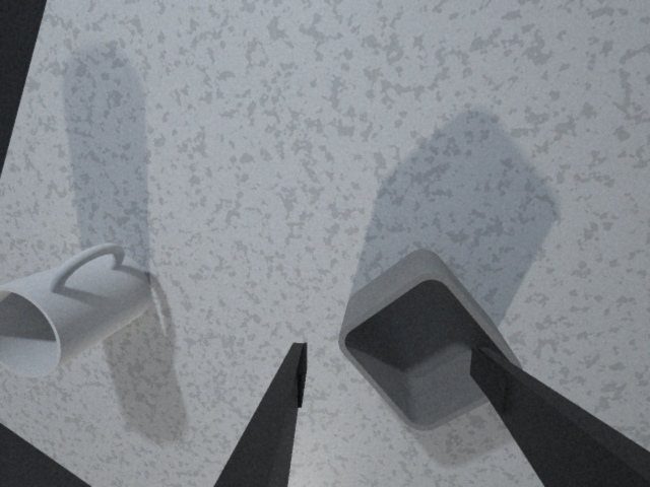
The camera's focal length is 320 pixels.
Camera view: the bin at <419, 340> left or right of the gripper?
right

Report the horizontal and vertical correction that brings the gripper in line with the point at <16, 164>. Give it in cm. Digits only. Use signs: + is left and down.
[35.2, -9.2]

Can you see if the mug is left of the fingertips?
Yes.

